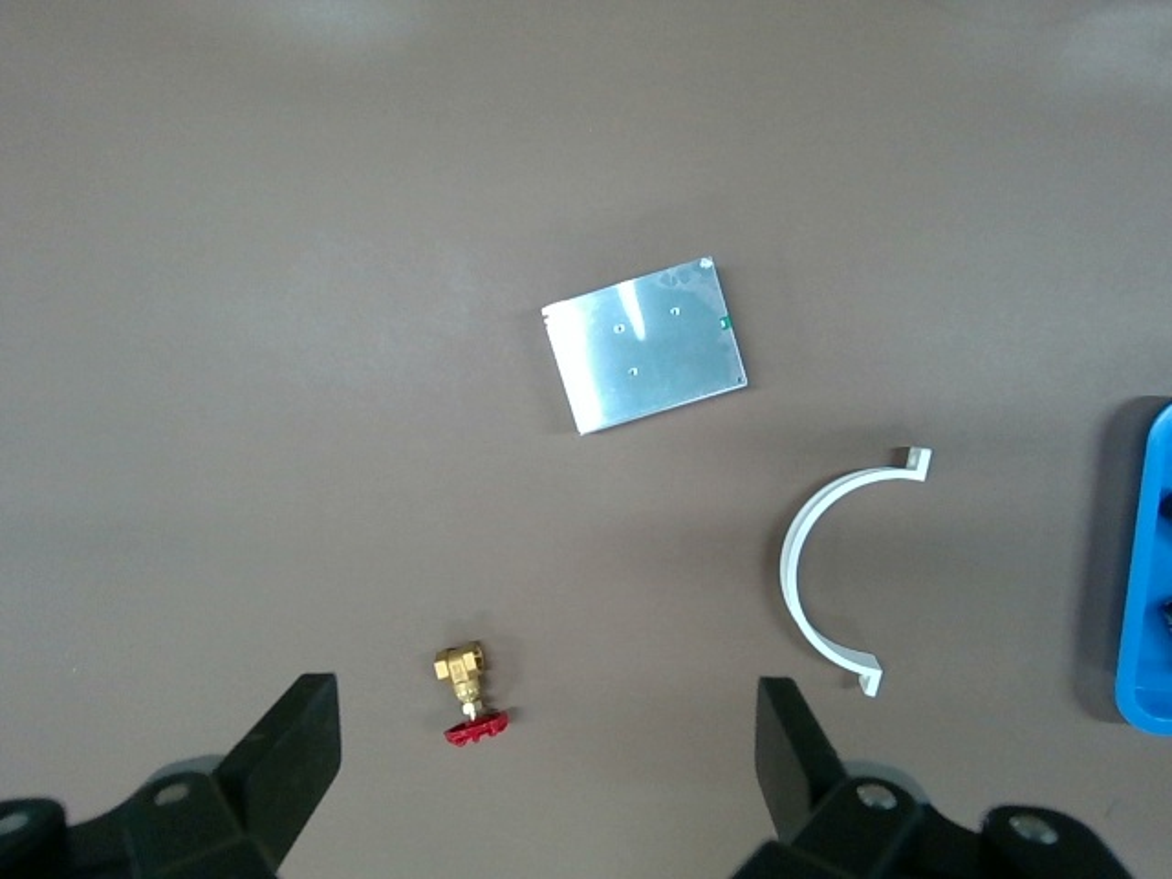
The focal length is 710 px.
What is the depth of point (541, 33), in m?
0.539
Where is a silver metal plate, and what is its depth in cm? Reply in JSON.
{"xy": [645, 341], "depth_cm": 52.1}
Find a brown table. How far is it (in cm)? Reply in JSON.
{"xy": [275, 275], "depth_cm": 56.6}
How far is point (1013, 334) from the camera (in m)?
0.547
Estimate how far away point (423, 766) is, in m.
0.603
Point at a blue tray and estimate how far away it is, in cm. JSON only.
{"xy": [1139, 570], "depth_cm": 53.2}
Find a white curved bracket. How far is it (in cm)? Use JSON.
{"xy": [792, 564], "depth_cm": 54.9}
